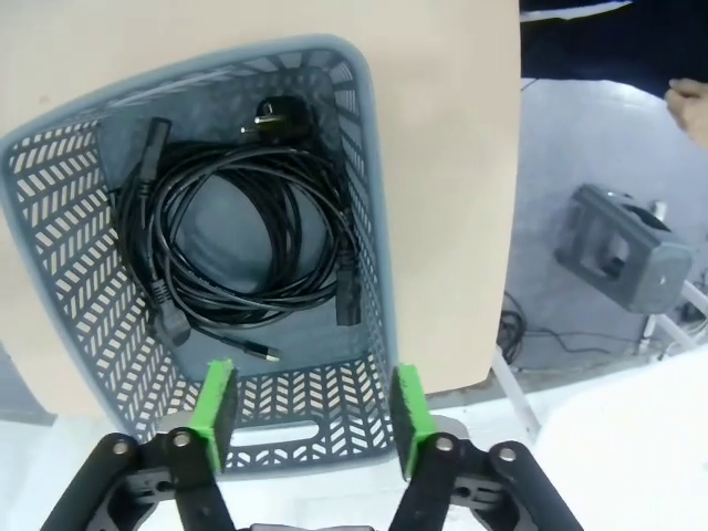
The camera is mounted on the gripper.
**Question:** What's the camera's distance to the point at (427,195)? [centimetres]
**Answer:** 34.6 centimetres

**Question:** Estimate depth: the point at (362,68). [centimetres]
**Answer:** 17.7 centimetres

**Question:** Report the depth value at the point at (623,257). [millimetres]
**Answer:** 1368 millimetres

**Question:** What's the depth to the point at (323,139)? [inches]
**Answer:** 12.2 inches

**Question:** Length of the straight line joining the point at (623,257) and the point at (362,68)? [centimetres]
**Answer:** 160.3 centimetres

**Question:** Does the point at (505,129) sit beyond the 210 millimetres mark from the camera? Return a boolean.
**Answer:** true

